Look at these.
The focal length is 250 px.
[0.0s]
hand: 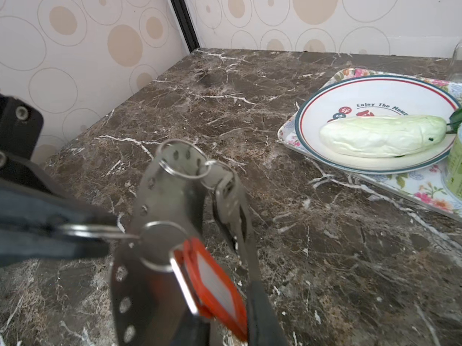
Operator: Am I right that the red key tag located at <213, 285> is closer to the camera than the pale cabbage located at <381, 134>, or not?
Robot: yes
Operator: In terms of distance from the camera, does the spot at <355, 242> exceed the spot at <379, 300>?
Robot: yes
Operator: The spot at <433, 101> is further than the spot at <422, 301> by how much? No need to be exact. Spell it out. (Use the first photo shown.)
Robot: one hundred twelve millimetres
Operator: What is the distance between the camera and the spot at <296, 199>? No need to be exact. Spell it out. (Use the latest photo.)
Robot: three hundred twenty-two millimetres
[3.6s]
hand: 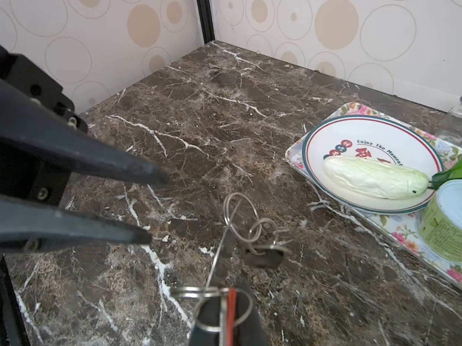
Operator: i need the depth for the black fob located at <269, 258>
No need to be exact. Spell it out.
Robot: three hundred thirty-nine millimetres
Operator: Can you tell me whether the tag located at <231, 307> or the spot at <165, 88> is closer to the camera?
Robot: the tag located at <231, 307>
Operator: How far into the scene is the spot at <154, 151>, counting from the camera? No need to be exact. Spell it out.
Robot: five hundred one millimetres
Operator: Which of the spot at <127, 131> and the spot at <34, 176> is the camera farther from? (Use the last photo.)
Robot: the spot at <127, 131>
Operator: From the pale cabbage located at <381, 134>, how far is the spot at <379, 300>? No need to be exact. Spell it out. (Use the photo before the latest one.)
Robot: one hundred sixty-two millimetres
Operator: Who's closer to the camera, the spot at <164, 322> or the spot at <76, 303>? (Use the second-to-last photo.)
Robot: the spot at <164, 322>
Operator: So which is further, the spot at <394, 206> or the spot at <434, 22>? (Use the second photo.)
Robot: the spot at <434, 22>
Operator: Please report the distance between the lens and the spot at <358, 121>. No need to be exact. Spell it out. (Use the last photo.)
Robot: four hundred fifty-three millimetres
